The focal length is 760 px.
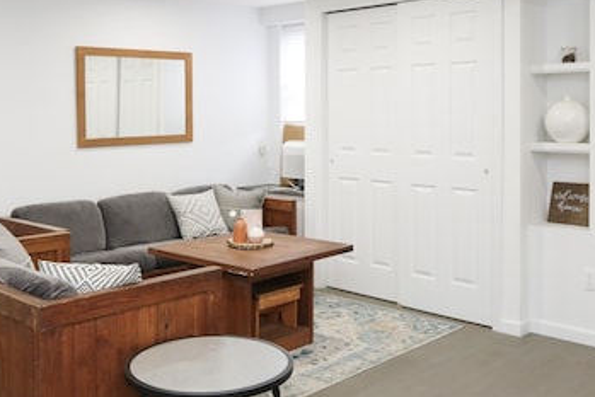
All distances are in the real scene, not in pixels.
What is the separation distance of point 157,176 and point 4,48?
153 centimetres

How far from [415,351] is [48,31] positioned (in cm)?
330

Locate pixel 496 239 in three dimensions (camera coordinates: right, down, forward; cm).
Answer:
(124, 26, 474)

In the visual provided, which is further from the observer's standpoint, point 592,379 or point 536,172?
point 536,172

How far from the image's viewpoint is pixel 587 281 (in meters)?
4.49

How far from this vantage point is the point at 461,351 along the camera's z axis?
438cm

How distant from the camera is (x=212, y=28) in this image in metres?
6.36

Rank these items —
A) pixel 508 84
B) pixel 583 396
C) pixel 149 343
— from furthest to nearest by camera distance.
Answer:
pixel 508 84
pixel 583 396
pixel 149 343

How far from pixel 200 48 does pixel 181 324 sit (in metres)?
3.55

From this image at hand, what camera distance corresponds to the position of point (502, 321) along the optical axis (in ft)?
15.6

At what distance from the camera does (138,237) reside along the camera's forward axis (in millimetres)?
5488

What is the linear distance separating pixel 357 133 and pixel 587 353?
7.18 ft

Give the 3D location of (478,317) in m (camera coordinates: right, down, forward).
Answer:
(1.16, 0.77, 4.90)

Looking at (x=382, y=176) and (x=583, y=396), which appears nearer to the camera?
(x=583, y=396)

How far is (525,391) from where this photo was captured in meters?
3.76

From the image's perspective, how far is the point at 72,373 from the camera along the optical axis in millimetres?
2824

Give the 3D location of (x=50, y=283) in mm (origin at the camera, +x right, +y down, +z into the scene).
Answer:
(-932, 322, 2853)

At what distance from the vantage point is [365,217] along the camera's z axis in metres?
5.53

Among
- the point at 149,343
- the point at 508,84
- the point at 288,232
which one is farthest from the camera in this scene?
the point at 288,232

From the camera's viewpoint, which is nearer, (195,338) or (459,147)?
(195,338)

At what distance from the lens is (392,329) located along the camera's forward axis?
4786 millimetres

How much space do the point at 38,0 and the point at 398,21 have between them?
2469 mm

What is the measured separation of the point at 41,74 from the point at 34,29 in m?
0.30
